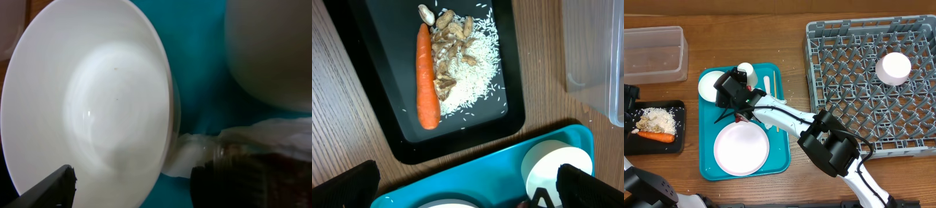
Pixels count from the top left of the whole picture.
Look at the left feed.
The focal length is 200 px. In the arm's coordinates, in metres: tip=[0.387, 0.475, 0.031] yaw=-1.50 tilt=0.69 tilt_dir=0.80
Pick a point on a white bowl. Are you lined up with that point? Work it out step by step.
White bowl: at (91, 104)
Going straight down, the gripper lands at: (156, 163)
Error right in the image ≈ -0.053 m
Error up in the image ≈ 0.038 m
Image right, in the arm's axes = (cos(yaw), sin(yaw)) = (cos(-1.50), sin(-1.50)) = (0.071, -0.997)
Image up, in the arm's axes = (-sin(yaw), cos(yaw)) = (0.997, 0.071)
Move = error right × image right + error up × image up = -0.053 × (0.071, -0.997) + 0.038 × (0.997, 0.071) = (0.034, 0.056) m
New position = tip + move = (0.387, 0.475) + (0.034, 0.056) = (0.421, 0.531) m
Length of the move = √(0.034² + 0.056²) = 0.066 m
Lined up (within 0.02 m)? 0.066 ≥ 0.02, so no
